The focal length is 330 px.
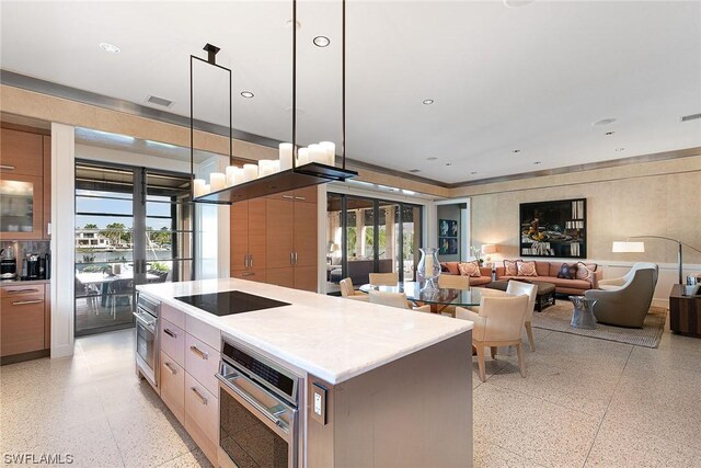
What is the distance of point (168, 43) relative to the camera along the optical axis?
8.99 ft

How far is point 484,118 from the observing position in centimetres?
436

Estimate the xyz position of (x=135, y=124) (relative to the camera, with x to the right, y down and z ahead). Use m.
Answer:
(-2.58, -1.31, 3.92)

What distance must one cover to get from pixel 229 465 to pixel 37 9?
3.28 m

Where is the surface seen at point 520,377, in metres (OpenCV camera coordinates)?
(1.64, 1.38, 3.14)

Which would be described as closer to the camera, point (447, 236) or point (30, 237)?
point (30, 237)

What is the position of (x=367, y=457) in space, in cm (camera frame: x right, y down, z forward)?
(6, 81, 119)

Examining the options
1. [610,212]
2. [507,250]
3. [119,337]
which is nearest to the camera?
[119,337]

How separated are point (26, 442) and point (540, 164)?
8.50m

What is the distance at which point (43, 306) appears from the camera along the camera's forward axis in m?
3.54

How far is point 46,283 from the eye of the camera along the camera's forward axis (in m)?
3.55

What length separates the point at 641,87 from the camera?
3.45 metres

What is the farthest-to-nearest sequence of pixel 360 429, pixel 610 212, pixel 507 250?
1. pixel 507 250
2. pixel 610 212
3. pixel 360 429

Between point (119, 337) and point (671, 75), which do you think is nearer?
point (671, 75)

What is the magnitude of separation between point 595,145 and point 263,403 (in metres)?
6.61

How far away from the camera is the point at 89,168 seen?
447 cm

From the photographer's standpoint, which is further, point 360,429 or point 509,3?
point 509,3

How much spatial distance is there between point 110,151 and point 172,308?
11.3 feet

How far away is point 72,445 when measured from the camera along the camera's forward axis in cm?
213

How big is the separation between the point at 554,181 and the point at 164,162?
316 inches

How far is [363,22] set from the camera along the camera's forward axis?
8.13 ft

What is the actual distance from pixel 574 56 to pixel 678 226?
5.45 m

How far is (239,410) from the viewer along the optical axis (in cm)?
155
